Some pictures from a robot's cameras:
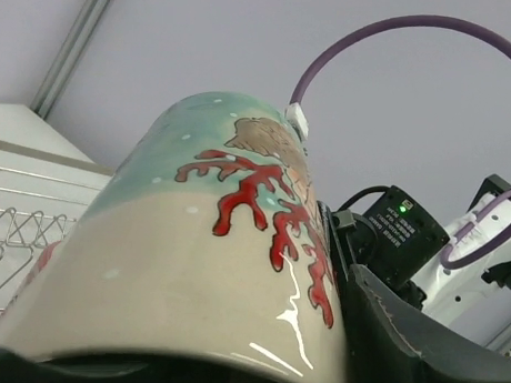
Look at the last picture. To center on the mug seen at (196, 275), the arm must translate left.
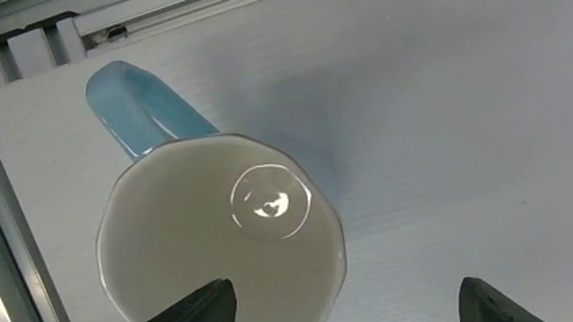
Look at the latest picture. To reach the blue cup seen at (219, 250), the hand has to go left.
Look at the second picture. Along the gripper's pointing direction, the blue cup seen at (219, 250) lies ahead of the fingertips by 3.3 cm.
